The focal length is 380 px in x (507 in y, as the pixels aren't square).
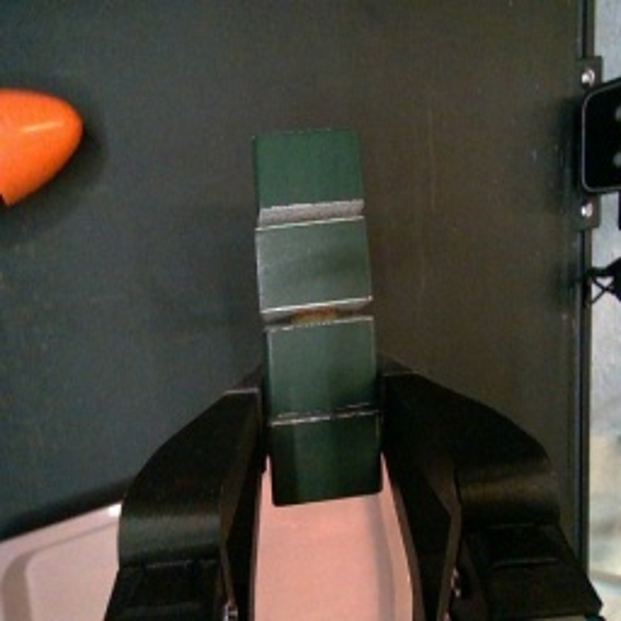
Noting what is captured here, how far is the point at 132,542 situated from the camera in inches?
2.69

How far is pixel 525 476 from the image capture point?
0.073 metres

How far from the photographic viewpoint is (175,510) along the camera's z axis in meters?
0.070

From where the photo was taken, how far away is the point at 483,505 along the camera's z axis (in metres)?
0.072

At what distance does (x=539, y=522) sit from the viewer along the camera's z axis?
7.3 centimetres

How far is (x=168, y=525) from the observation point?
0.226 ft

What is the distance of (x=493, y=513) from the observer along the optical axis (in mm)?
72
